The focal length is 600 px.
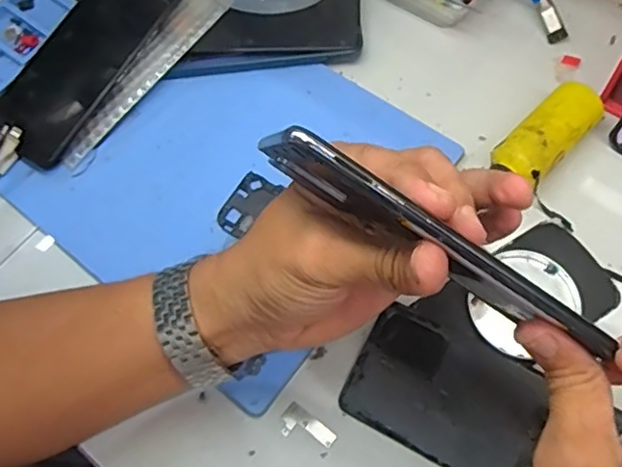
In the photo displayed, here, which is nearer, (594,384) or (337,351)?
(594,384)

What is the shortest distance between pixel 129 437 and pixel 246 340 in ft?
0.378

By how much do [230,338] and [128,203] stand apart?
0.169 m

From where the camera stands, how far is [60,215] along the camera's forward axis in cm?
42.4

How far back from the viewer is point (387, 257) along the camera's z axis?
240mm

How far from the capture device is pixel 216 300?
0.286m

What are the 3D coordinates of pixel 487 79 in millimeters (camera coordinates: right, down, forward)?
(134, -117, 446)

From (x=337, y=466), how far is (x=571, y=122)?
25.6cm

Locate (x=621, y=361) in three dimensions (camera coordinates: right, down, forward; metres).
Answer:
(0.119, 0.049, 0.233)

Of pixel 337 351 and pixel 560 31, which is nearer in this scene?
pixel 337 351

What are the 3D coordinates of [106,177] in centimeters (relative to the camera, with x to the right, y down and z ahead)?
(-14.5, -4.0, 42.7)

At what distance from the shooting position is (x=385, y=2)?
474 mm

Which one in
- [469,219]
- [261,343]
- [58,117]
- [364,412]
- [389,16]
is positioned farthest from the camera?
[389,16]

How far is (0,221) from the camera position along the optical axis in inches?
16.72

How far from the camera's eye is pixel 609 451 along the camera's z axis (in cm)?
22.4

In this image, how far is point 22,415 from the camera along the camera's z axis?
313mm

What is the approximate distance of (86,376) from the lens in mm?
311

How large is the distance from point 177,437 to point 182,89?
0.780 ft

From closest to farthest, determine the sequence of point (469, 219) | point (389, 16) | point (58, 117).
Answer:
point (469, 219) < point (58, 117) < point (389, 16)

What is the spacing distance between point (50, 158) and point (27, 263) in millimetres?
74

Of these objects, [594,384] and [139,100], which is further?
[139,100]

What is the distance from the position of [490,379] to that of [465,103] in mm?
199

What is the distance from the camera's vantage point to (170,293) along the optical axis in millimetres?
302
